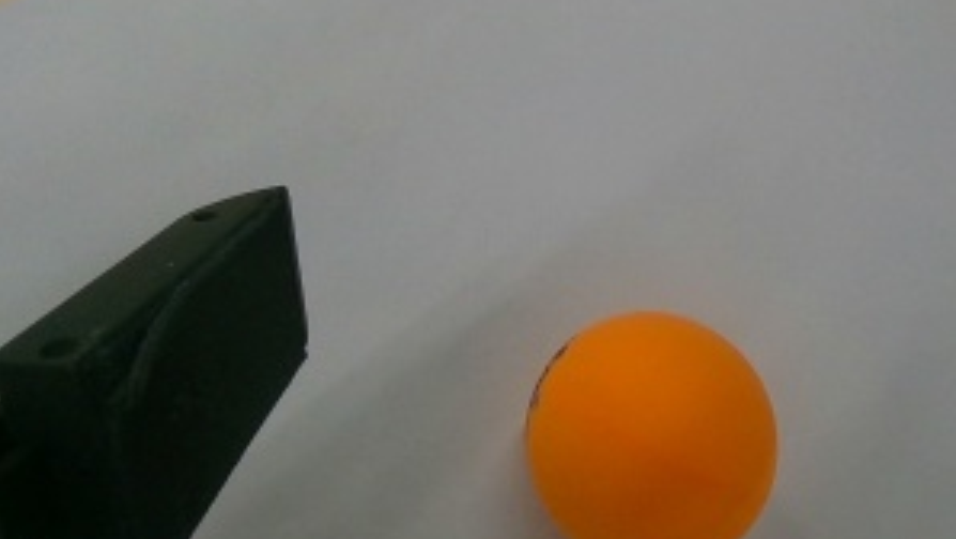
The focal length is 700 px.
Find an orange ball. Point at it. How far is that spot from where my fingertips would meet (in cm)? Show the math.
Where the fingertips would meet: pixel (633, 214), depth ≈ 11.2 cm
Orange ball: pixel (652, 434), depth ≈ 10.2 cm
Ahead = object depth − fingertip depth = 10.2 − 11.2 = -1.0 cm
Right of the fingertips ≈ 0.2 cm
Down from the fingertips ≈ 3.2 cm
Total distance = √(ahead² + right² + down²) = √((-1.0)² + 0.2² + 3.2²) = 3.4 cm
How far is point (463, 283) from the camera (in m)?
0.14
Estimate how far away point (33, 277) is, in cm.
13.3
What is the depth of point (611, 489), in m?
0.10
